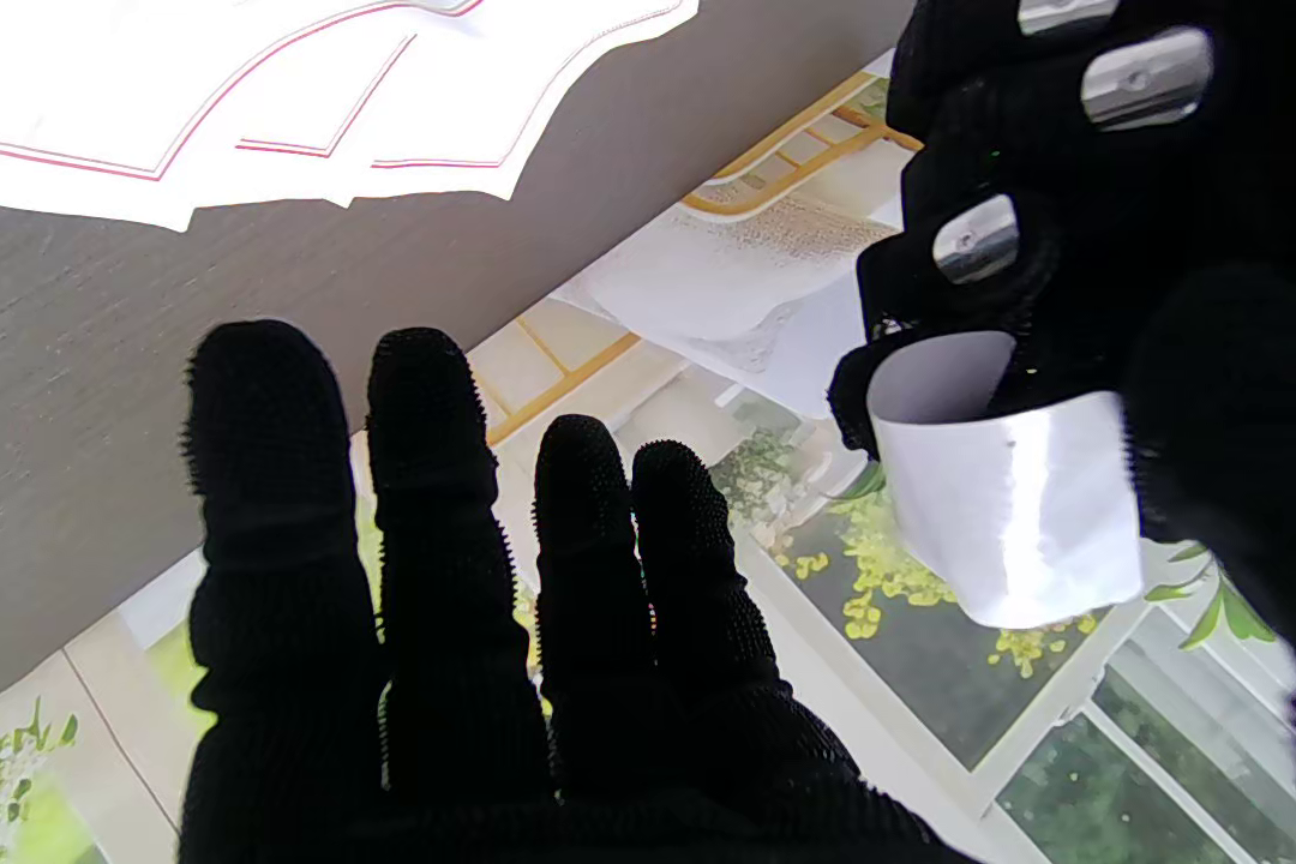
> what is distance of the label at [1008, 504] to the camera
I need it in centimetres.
8.4 cm
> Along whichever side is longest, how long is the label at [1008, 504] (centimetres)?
4.3 cm
